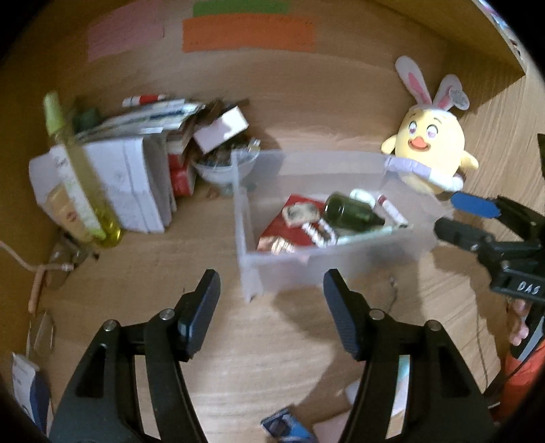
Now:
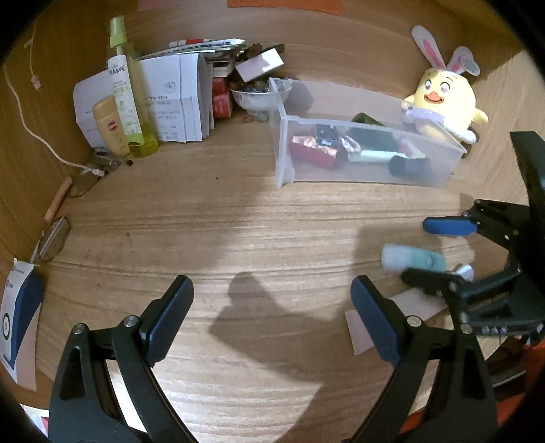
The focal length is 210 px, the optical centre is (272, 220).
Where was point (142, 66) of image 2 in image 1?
[87, 152]
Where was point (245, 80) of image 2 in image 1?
[205, 151]
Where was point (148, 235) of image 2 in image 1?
hidden
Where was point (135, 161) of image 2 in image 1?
[101, 253]
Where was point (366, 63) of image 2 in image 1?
[343, 107]
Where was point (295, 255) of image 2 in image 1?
[267, 379]
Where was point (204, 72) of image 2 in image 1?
[155, 152]
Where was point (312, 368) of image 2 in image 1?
out of view
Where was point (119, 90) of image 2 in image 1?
[67, 185]
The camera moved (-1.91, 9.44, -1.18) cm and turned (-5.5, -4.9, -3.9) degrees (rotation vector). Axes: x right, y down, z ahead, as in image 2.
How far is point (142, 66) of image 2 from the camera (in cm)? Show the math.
In image 1: (87, 152)
Lens distortion: too large to triangulate
Depth by eye ≈ 17.7 cm
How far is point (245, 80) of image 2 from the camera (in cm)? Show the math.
In image 1: (205, 151)
Lens distortion: too large to triangulate
Depth by eye ≈ 27.9 cm
